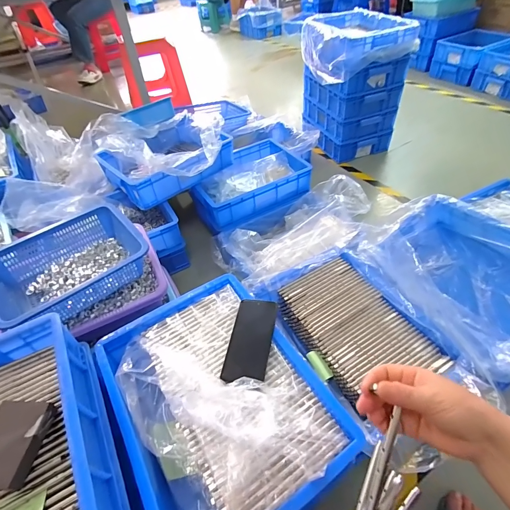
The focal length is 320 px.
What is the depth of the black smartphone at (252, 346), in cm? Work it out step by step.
Edges: (250, 299), (233, 381)
Actual size parallel to the image plane: about 15.3 cm
Size in the image = sqrt((250 - 233)^2 + (381 - 299)^2) = 84 px
Distance = focal length * actual size / size in the image = 320 * 15.3 / 84 = 58.3 cm
